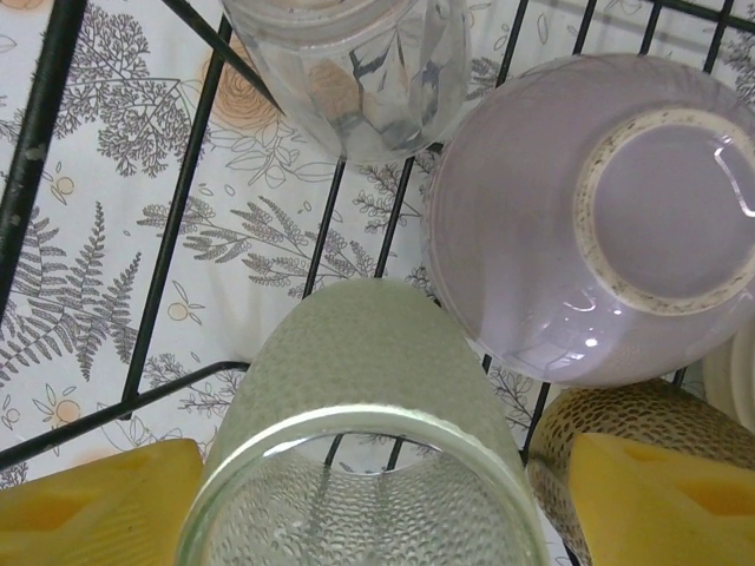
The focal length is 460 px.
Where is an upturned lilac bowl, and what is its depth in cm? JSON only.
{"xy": [590, 236], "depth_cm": 11.2}
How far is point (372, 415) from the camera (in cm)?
6.8
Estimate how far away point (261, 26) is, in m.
0.105
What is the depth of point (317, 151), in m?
0.200
